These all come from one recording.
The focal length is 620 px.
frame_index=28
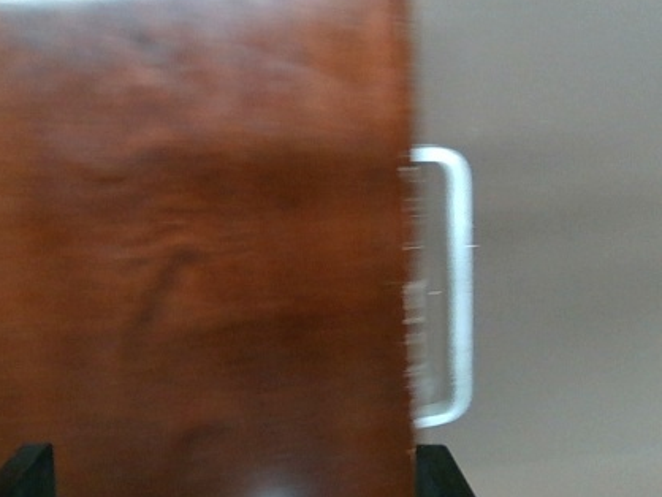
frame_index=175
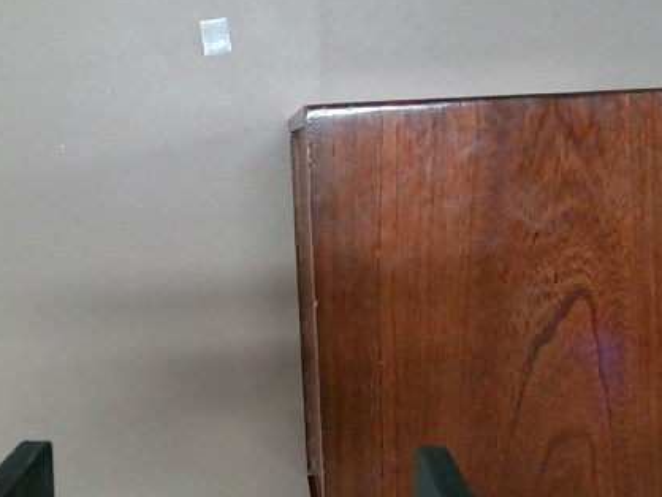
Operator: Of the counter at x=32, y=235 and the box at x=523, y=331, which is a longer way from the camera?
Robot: the counter
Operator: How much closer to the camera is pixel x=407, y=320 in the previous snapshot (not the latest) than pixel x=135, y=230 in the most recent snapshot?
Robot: 25.4 centimeters
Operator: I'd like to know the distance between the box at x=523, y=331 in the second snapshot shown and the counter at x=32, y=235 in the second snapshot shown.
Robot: approx. 41.6 centimeters
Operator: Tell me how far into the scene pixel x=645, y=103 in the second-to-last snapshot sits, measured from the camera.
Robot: approx. 48.5 centimeters
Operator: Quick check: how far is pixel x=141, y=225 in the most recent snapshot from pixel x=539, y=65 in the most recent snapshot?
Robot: approx. 38.5 centimeters
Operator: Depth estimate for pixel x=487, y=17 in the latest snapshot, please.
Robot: approx. 54.9 centimeters
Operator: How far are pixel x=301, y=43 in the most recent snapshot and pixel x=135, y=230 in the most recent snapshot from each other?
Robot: approx. 22.3 centimeters
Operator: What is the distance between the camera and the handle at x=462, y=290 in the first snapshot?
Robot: approx. 51.7 centimeters
